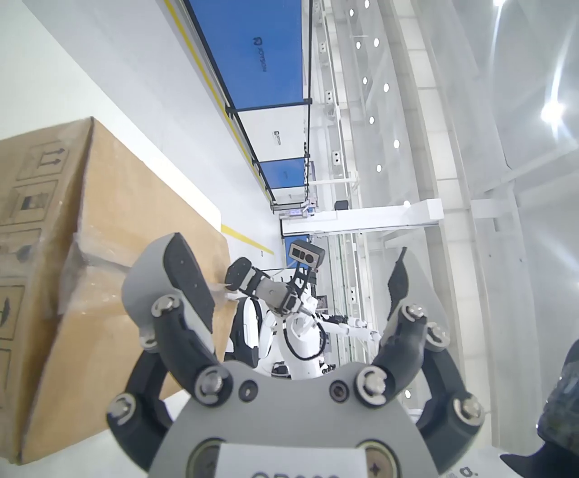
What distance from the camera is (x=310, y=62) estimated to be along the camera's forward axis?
2217 millimetres

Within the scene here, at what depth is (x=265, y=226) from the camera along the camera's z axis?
16.486 ft

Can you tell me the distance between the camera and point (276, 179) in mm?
4850

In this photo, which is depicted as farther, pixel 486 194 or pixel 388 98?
pixel 388 98

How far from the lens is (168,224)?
248 millimetres

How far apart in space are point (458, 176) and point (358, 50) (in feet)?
19.73

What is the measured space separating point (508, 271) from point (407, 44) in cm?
684.1

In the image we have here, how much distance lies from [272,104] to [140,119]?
6.335ft

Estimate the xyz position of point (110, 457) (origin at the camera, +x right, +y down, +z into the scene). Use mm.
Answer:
(-256, 302, 264)

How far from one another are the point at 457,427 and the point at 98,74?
1.59m

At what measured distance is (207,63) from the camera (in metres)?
2.19

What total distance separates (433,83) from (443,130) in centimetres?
149.6

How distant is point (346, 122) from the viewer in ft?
25.46

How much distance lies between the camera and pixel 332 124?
7528 millimetres

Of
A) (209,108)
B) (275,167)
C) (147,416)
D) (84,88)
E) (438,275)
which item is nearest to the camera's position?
(147,416)

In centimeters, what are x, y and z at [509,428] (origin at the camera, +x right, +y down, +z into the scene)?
(450.4, 399.1, 388.4)

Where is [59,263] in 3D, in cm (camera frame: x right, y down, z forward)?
(-15.3, 1.6, 13.1)

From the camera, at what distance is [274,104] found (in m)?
2.76

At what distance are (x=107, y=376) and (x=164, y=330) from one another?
0.15 m

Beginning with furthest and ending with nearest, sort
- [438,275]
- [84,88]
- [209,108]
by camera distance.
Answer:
[438,275] > [209,108] > [84,88]

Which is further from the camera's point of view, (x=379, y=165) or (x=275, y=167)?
(x=379, y=165)

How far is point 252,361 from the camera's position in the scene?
210.5 cm

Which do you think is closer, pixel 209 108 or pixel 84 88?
pixel 84 88
